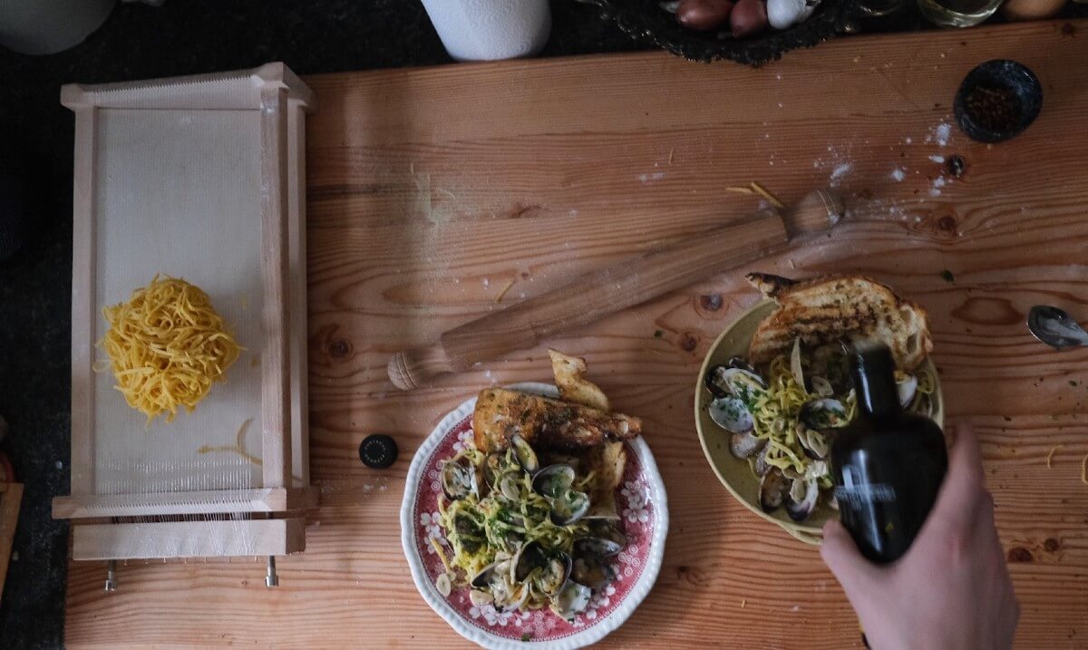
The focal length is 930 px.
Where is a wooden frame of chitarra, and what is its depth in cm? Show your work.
Location: (279, 342)
Opposite edges: (192, 555), (214, 76)
Size in the image = √((214 − 192)² + (555 − 76)²) = 480 px
Actual size ≈ 44.7 cm
Depth = focal length × actual size ÷ size in the image = 930 × 44.7 ÷ 480 = 86.6 cm
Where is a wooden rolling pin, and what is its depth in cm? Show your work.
Location: (615, 288)
Opposite edges: (390, 376), (840, 203)
Size in the image = √((840 − 390)² + (376 − 203)²) = 482 px
Actual size ≈ 45.7 cm
Depth = focal length × actual size ÷ size in the image = 930 × 45.7 ÷ 482 = 88.2 cm
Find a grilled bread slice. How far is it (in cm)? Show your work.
Location: (839, 316)
Opposite edges: (747, 279), (928, 325)
Size in the image = √((928 − 747)² + (325 − 279)²) = 187 px
Actual size ≈ 16.6 cm
Depth = focal length × actual size ÷ size in the image = 930 × 16.6 ÷ 187 = 82.6 cm
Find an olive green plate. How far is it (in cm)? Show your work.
Location: (719, 437)
Opposite edges: (722, 333), (804, 541)
Size in the image = √((804 − 722)² + (541 − 333)²) = 224 px
Actual size ≈ 20.7 cm
Depth = focal length × actual size ÷ size in the image = 930 × 20.7 ÷ 224 = 85.9 cm
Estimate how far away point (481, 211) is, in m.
0.934
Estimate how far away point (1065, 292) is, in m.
0.897
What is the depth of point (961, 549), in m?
0.692
